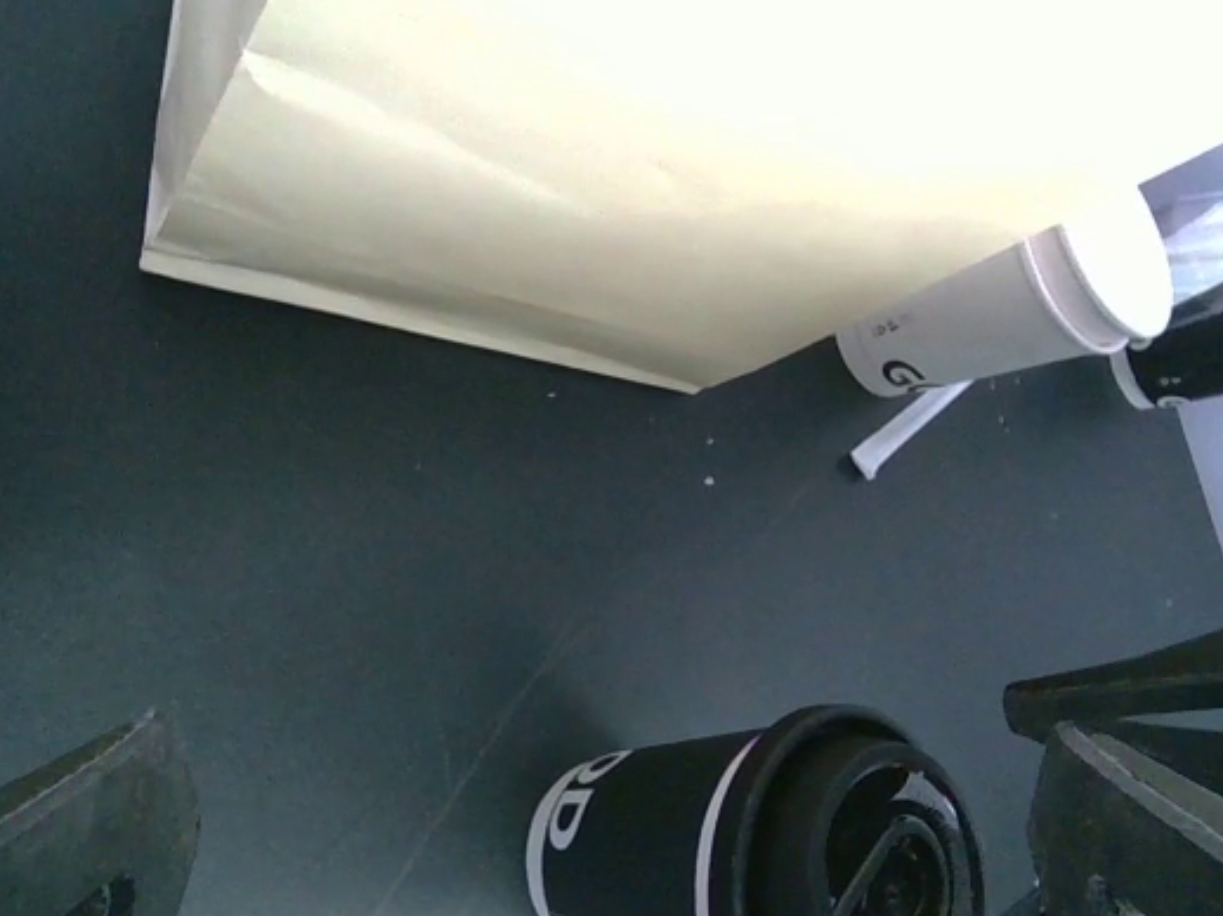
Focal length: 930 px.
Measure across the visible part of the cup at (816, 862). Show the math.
Actual size ≈ 13.0 cm
Opposite edges: (527, 862), (978, 862)
Size in the image = 978 − 527 = 451 px
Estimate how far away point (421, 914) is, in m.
0.270
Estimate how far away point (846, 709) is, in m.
0.238
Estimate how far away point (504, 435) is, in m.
0.328
